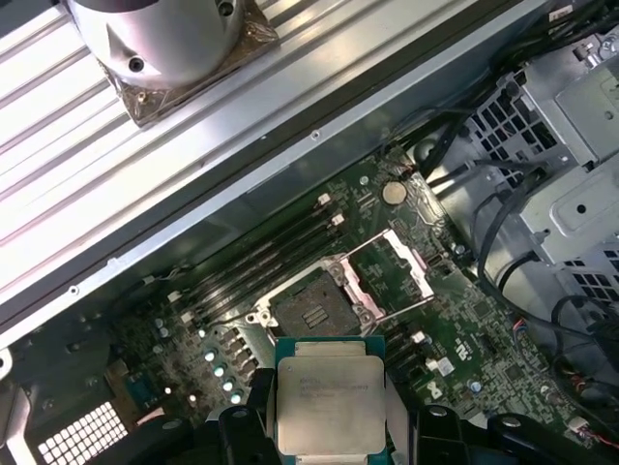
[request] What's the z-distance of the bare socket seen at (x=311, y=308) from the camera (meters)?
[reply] about 0.323 m
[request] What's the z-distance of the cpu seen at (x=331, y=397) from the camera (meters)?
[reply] about 0.152 m
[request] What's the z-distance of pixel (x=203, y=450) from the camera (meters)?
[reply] about 0.101 m
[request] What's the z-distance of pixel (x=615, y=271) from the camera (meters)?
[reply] about 0.279 m
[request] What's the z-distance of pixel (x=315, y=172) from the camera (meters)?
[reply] about 0.290 m
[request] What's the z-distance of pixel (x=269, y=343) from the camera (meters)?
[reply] about 0.324 m
